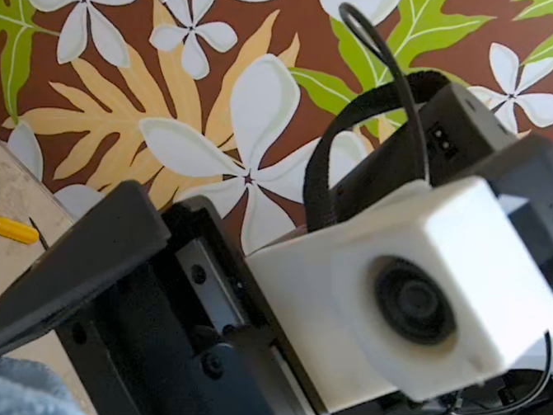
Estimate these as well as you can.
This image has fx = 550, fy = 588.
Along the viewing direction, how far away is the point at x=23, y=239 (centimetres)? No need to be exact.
Approximately 57 centimetres.

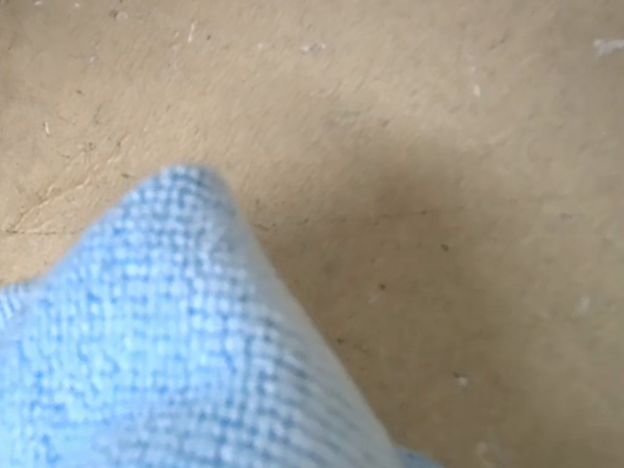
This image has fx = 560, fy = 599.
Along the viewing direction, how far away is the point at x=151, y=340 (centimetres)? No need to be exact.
Approximately 6 centimetres.

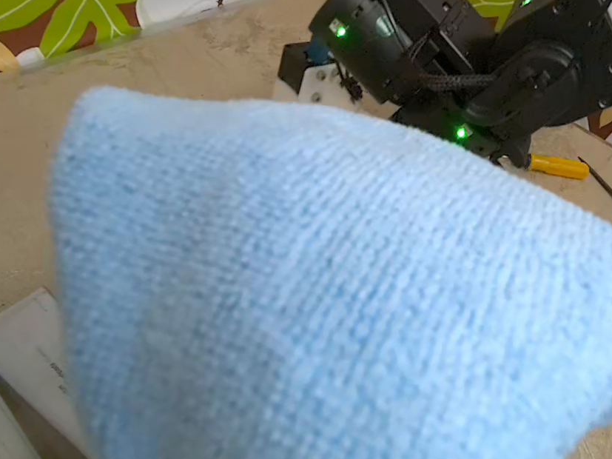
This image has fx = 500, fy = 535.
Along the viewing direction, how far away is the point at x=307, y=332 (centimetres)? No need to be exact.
Approximately 7 centimetres.

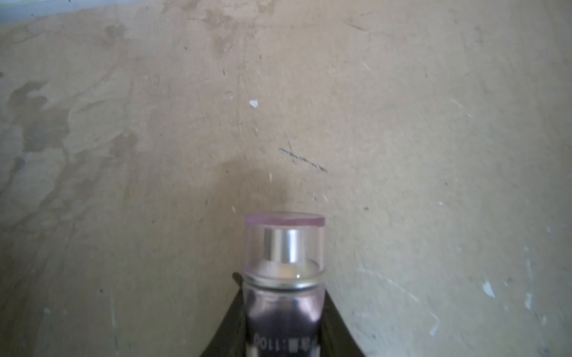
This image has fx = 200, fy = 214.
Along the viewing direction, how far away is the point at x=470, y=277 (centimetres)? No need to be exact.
Approximately 11 centimetres.

